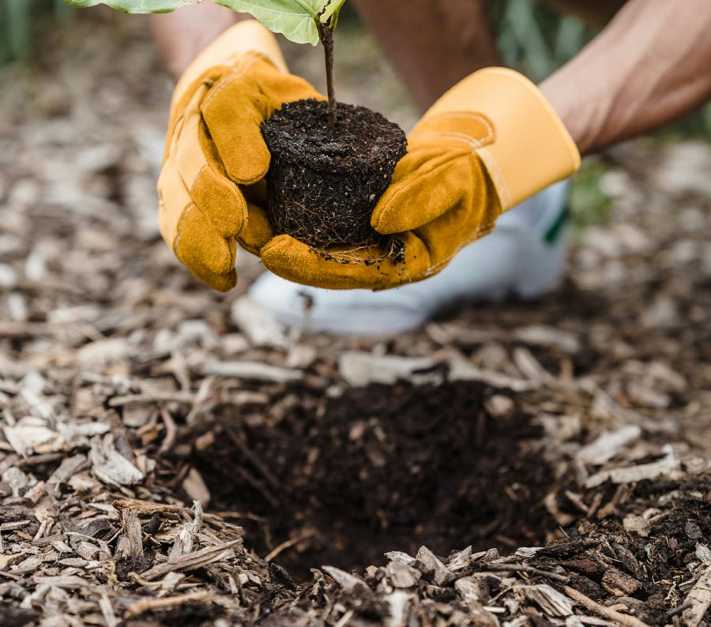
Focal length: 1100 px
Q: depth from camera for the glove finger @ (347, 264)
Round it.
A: The estimated depth of the glove finger @ (347, 264) from the camera is 66 cm.
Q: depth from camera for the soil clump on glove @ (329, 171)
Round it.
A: The estimated depth of the soil clump on glove @ (329, 171) from the camera is 64 cm.
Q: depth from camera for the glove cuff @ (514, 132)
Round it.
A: The estimated depth of the glove cuff @ (514, 132) from the camera is 69 cm.
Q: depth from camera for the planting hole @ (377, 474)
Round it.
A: The estimated depth of the planting hole @ (377, 474) from the camera is 76 cm.
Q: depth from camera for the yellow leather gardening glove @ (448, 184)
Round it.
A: The estimated depth of the yellow leather gardening glove @ (448, 184) from the camera is 66 cm.
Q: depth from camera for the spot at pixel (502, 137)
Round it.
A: The estimated depth of the spot at pixel (502, 137) from the camera is 69 cm.
